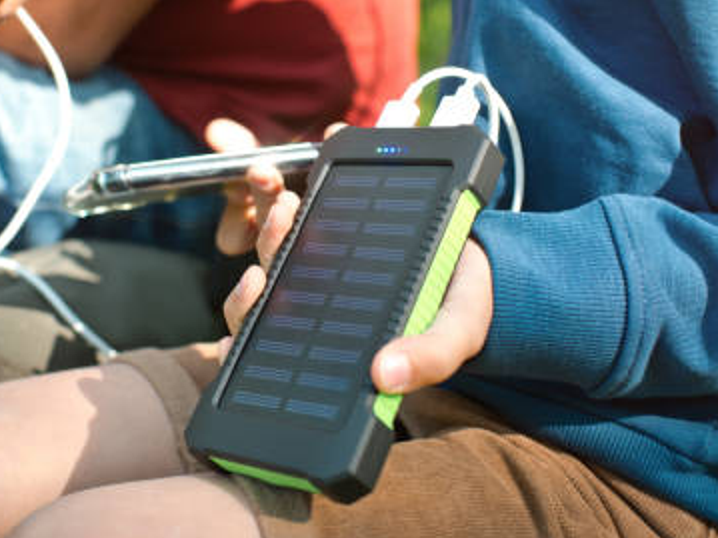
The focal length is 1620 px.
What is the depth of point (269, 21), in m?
0.799
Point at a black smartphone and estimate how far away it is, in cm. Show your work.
Pixel: (179, 177)
Endpoints: (67, 199), (319, 149)
Size in the image = sqrt((319 - 67)^2 + (199 - 149)^2) = 257 px
Physical size ≈ 10.3 cm
Depth = focal length * physical size / size in the image = 1620 * 10.3 / 257 = 64.9 cm
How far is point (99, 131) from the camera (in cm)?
77.7
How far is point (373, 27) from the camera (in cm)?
83.0
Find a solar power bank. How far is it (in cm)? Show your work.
Pixel: (343, 307)
Endpoints: (259, 475), (439, 131)
Size in the image = sqrt((439 - 259)^2 + (475 - 131)^2) = 388 px
Physical size ≈ 12.8 cm
Depth = focal length * physical size / size in the image = 1620 * 12.8 / 388 = 53.4 cm
